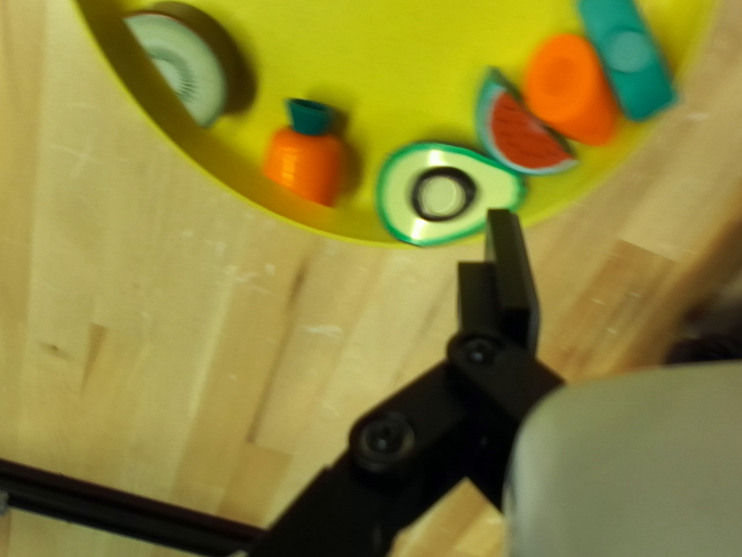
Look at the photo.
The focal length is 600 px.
real length of the watermelon slice at pixel (521, 133) = 1.9 in
the small carrot at pixel (306, 162) measured width = 1.3 in
width (the watermelon slice at pixel (521, 133)) = 1.0 in
